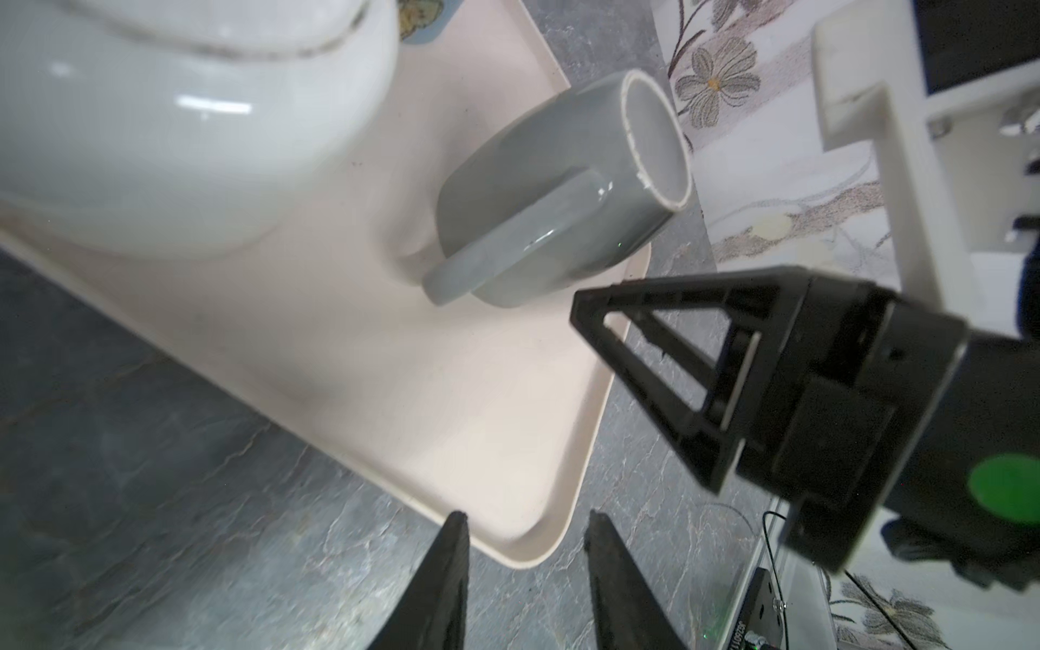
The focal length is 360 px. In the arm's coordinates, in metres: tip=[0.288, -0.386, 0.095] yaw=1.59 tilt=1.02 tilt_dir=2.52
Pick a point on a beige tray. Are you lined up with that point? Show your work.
Beige tray: pixel (453, 400)
Spot straight below the gripper: (407, 497)
Gap right in the picture ≈ 0.025 m
Gap up in the picture ≈ 0.037 m
Picture right, in the arm's axes = (cos(yaw), sin(yaw)) = (cos(1.59), sin(1.59)) = (-0.019, 1.000)
Picture up, in the arm's axes = (-sin(yaw), cos(yaw)) = (-1.000, -0.019)
Move = gap right · picture right + gap up · picture up = 0.025 · (-0.019, 1.000) + 0.037 · (-1.000, -0.019) = (-0.037, 0.024) m
Goal = tip + move = (0.288, -0.386) + (-0.037, 0.024) = (0.251, -0.362) m
Distance to move = √((-0.037)² + 0.024²) = 0.044 m
Lined up (within 0.02 m)? 0.044 ≥ 0.02, so no
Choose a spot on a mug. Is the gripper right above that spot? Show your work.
Mug: pixel (565, 193)
Spot straight below the gripper: (407, 497)
Gap right in the picture ≈ 0.013 m
Gap up in the picture ≈ 0.097 m
Picture right, in the arm's axes = (cos(yaw), sin(yaw)) = (cos(1.59), sin(1.59)) = (-0.019, 1.000)
Picture up, in the arm's axes = (-sin(yaw), cos(yaw)) = (-1.000, -0.019)
Move = gap right · picture right + gap up · picture up = 0.013 · (-0.019, 1.000) + 0.097 · (-1.000, -0.019) = (-0.097, 0.011) m
Goal = tip + move = (0.288, -0.386) + (-0.097, 0.011) = (0.191, -0.375) m
Distance to move = √((-0.097)² + 0.011²) = 0.098 m
Lined up (within 0.02 m)? 0.098 ≥ 0.02, so no
